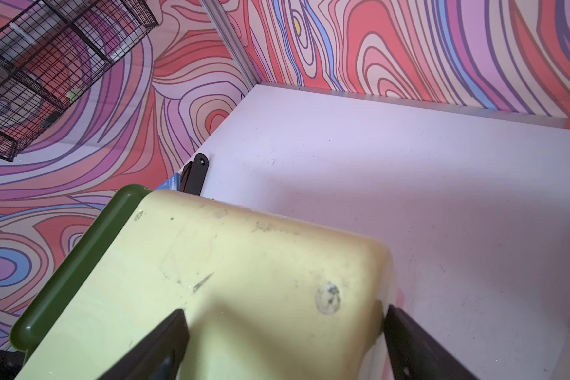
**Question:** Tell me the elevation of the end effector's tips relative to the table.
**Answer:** about 0.216 m

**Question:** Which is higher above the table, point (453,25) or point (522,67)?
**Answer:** point (453,25)

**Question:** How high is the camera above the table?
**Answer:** about 0.314 m

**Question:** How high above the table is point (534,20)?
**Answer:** about 0.108 m

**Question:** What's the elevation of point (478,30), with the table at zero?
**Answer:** about 0.101 m

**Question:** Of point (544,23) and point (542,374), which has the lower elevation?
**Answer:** point (542,374)

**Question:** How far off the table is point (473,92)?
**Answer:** about 0.016 m

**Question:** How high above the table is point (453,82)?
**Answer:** about 0.030 m

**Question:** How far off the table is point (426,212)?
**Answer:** about 0.000 m

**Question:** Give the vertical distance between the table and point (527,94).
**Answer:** about 0.021 m

